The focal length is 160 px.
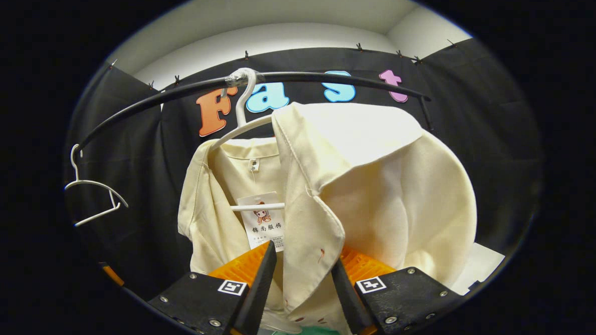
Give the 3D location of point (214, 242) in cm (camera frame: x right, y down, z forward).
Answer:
(-11.1, 11.1, 17.0)

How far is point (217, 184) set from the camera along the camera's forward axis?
19.6 centimetres

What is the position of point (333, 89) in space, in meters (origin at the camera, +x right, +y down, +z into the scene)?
(0.203, -0.515, 0.815)

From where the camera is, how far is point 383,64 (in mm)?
813

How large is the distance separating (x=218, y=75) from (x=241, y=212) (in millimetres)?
1092

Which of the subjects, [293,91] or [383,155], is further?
[293,91]

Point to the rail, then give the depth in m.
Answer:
[327, 78], 0.210 m

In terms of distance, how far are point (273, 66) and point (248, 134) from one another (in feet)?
1.780

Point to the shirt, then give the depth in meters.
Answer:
(392, 186), 0.099 meters

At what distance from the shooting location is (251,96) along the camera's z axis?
2.624ft

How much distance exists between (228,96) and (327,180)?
0.973 m

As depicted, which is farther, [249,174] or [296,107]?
[249,174]

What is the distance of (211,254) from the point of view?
164mm

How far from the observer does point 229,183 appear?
0.208 meters

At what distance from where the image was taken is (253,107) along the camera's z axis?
2.628 ft

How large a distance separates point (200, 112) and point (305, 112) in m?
0.986

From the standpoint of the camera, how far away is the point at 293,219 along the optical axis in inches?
4.51

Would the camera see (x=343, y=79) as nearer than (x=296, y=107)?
No

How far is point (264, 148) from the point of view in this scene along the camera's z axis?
236 mm
